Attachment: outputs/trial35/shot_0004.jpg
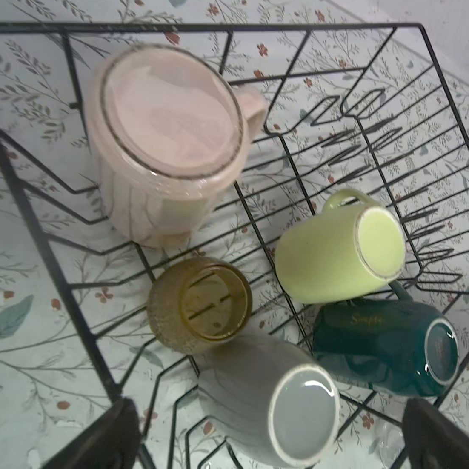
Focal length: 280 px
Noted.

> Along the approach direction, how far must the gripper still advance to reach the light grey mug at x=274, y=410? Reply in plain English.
Looks like 4.5 centimeters.
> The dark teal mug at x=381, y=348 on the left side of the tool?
no
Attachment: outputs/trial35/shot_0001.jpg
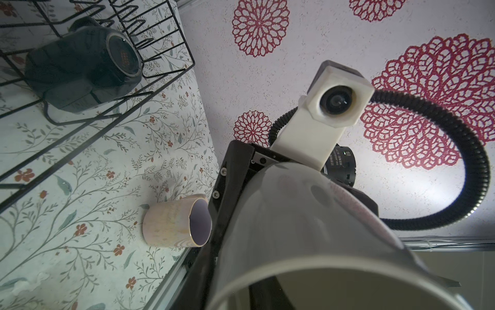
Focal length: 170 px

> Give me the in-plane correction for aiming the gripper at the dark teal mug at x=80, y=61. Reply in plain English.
Shift 17.1 centimeters left and 8.7 centimeters up.
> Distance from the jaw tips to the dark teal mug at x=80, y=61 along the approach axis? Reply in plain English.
About 16.2 centimeters along the axis.
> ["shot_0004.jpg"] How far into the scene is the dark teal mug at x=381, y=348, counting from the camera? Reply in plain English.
It's about 23.1 centimeters away.
